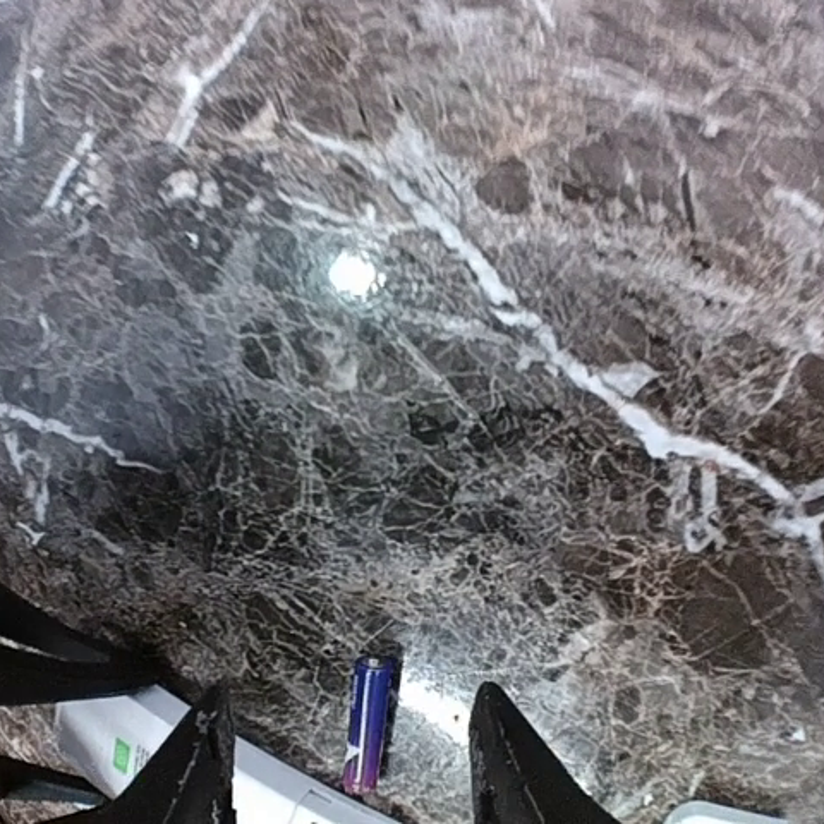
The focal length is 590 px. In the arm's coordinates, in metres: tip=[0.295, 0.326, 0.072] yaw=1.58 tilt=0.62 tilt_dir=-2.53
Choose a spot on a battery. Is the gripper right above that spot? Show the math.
Battery: at (375, 673)
Where the gripper would land: (438, 618)
Error right in the picture ~ -0.017 m
Error up in the picture ~ -0.017 m
Picture right, in the arm's axes = (cos(yaw), sin(yaw)) = (cos(1.58), sin(1.58)) = (-0.009, 1.000)
Picture up, in the arm's axes = (-sin(yaw), cos(yaw)) = (-1.000, -0.009)
Move = error right * picture right + error up * picture up = -0.017 * (-0.009, 1.000) + (-0.017) * (-1.000, -0.009) = (0.017, -0.017) m
Goal = tip + move = (0.295, 0.326) + (0.017, -0.017) = (0.312, 0.309) m
Distance to move = sqrt(0.017**2 + (-0.017)**2) = 0.024 m
Lined up (within 0.02 m)? 0.024 >= 0.02, so no
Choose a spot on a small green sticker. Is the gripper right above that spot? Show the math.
Small green sticker: at (119, 745)
Where the gripper would land: (438, 618)
Error right in the picture ~ -0.108 m
Error up in the picture ~ -0.059 m
Picture right, in the arm's axes = (cos(yaw), sin(yaw)) = (cos(1.58), sin(1.58)) = (-0.009, 1.000)
Picture up, in the arm's axes = (-sin(yaw), cos(yaw)) = (-1.000, -0.009)
Move = error right * picture right + error up * picture up = -0.108 * (-0.009, 1.000) + (-0.059) * (-1.000, -0.009) = (0.060, -0.107) m
Goal = tip + move = (0.295, 0.326) + (0.060, -0.107) = (0.355, 0.219) m
Distance to move = sqrt(0.060**2 + (-0.107)**2) = 0.123 m
Lined up (within 0.02 m)? 0.123 >= 0.02, so no
